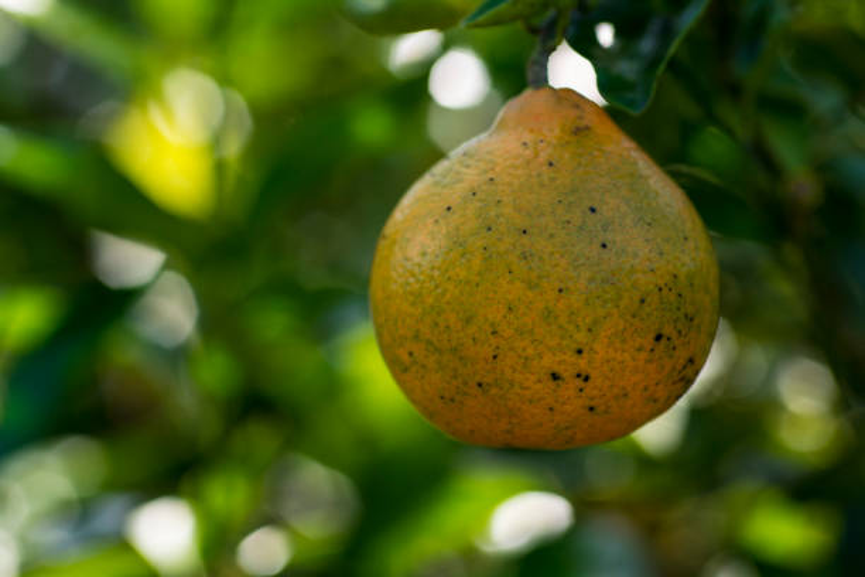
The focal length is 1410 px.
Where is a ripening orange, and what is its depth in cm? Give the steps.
Location: (543, 283)
Edges: (467, 441), (619, 130)
Size in pixels = sqrt((619 - 467)**2 + (441 - 130)**2) = 346 px
Actual size ~ 7.3 cm
Distance = focal length * actual size / size in pixels = 1410 * 7.3 / 346 = 29.7 cm
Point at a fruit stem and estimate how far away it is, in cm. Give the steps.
Location: (544, 50)
Edges: (532, 86), (557, 10)
Size in pixels = sqrt((557 - 532)**2 + (86 - 10)**2) = 80 px
Actual size ~ 1.8 cm
Distance = focal length * actual size / size in pixels = 1410 * 1.8 / 80 = 31.7 cm
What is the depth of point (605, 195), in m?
0.296
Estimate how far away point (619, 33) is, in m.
0.329
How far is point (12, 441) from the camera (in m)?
0.438
